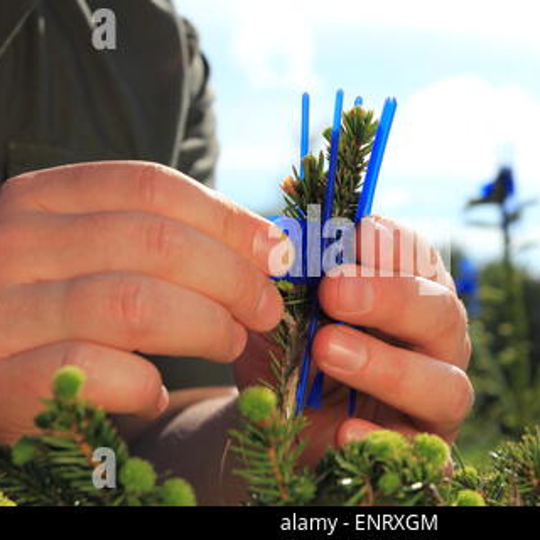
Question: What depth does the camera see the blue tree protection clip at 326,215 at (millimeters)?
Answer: Around 314 mm

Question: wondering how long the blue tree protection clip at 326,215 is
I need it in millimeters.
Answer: Around 90 mm

